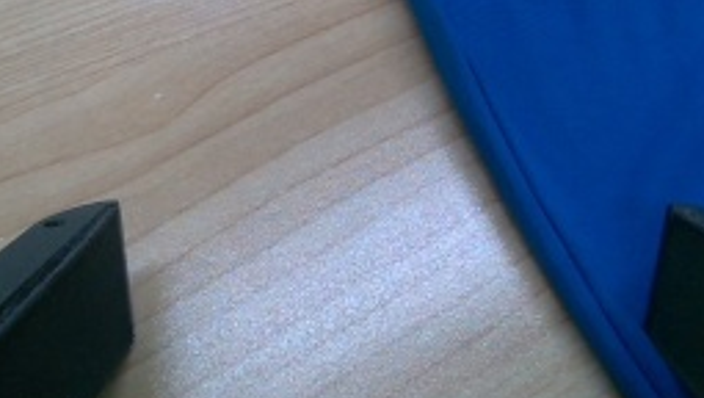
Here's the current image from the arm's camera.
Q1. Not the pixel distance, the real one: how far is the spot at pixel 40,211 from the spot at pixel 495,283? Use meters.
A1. About 0.083 meters

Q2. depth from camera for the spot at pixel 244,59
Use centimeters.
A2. About 12.5 centimeters

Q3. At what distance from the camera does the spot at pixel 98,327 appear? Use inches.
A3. About 3.1 inches

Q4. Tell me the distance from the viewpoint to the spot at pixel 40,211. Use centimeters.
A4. About 10.8 centimeters

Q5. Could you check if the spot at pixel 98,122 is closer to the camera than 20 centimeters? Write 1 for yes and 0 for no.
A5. 1

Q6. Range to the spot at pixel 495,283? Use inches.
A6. About 4.1 inches

